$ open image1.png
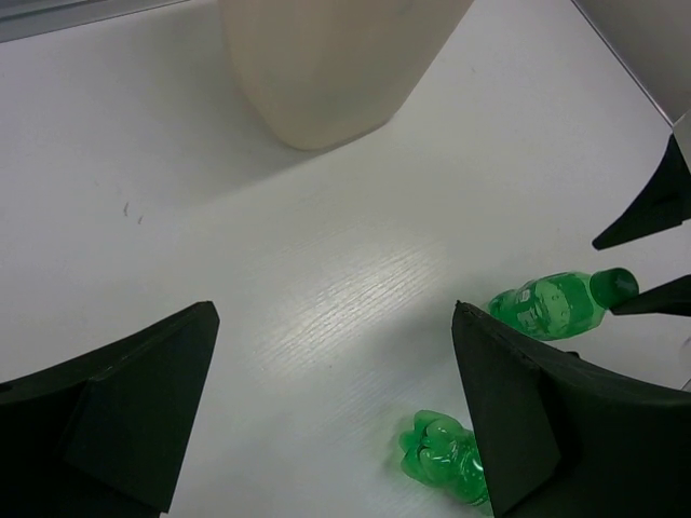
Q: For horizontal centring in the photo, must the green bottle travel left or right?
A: left
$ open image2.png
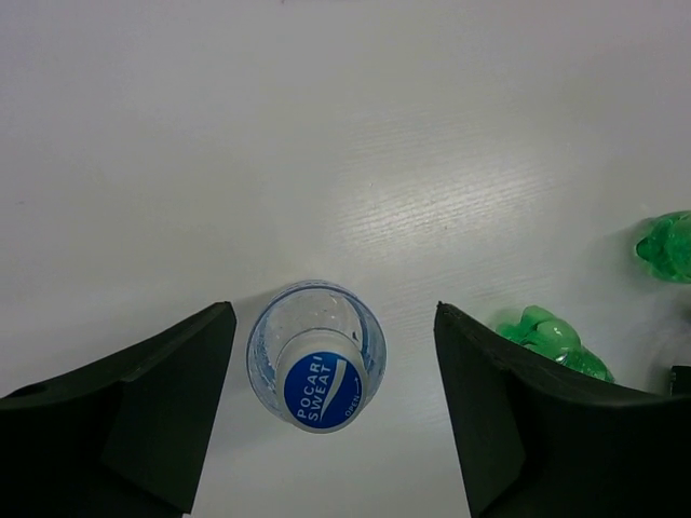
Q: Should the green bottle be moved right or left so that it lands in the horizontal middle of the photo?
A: left
